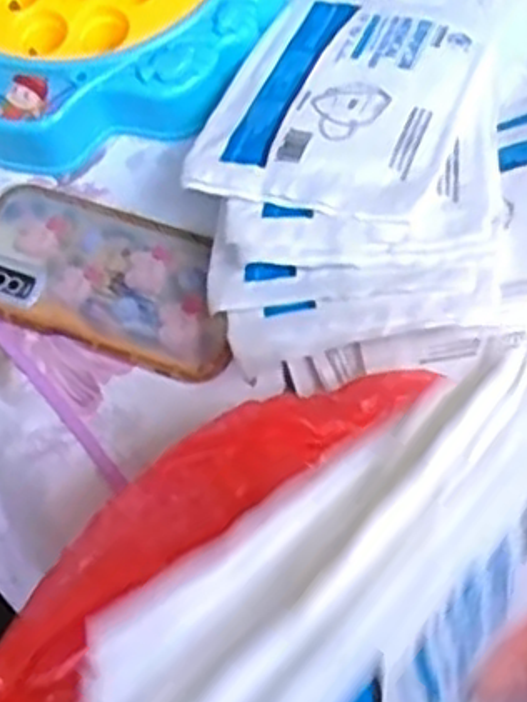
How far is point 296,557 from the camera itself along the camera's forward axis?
0.679 ft

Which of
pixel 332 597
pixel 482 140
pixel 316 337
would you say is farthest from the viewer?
pixel 482 140

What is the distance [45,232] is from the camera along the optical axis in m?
0.573

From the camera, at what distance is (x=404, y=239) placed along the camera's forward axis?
480 mm

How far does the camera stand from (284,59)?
57.8 cm

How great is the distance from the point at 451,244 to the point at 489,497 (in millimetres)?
271

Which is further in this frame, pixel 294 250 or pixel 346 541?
pixel 294 250

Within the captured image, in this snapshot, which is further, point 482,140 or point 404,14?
point 404,14

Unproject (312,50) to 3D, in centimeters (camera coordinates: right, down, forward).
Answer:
(2.9, -17.2, 58.4)

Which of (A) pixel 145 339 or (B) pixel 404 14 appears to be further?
(B) pixel 404 14

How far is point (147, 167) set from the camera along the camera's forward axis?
23.78 inches

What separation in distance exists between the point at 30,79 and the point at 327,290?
232mm

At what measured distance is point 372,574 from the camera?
201mm

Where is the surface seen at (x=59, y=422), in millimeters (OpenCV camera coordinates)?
(-111, 40, 530)

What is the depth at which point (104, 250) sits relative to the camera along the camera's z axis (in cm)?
56.2

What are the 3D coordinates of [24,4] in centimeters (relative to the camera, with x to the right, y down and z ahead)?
(-14.7, -21.1, 62.7)

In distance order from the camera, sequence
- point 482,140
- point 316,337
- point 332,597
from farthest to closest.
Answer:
1. point 482,140
2. point 316,337
3. point 332,597

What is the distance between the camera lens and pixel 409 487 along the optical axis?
8.22 inches

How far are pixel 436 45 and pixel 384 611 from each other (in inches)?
17.46

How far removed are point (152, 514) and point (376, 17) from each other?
1.138ft

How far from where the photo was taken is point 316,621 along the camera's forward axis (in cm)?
19.7

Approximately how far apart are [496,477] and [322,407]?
0.217 metres

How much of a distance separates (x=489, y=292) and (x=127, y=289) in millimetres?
204
